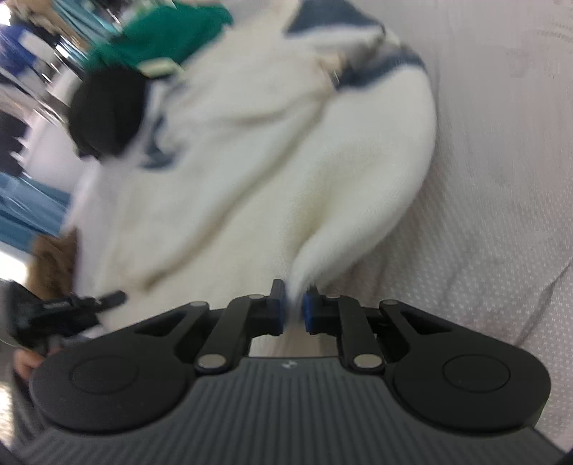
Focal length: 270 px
Relative to the camera, the green cloth at pixel 161,36 sits at a depth of 47 centimetres.
The Euclidean distance from the surface at 169,428 to the green cloth at pixel 161,36 measures 73 centimetres.
Measured from the camera, the farther of the surface at 88,172 and the surface at 423,422 is the surface at 88,172.
Comparing how far the surface at 431,245 and the surface at 169,428 are from the camera, the nearer is the surface at 169,428.
The photo places the surface at 372,258 at a depth of 18 centimetres.
A straight line from the surface at 431,245 to the surface at 372,258 would be 4 centimetres long.
Relative to the camera, the surface at 491,380 sits at a depth of 4 centimetres.
Looking through the camera, the surface at 88,279 is about 50 centimetres away.
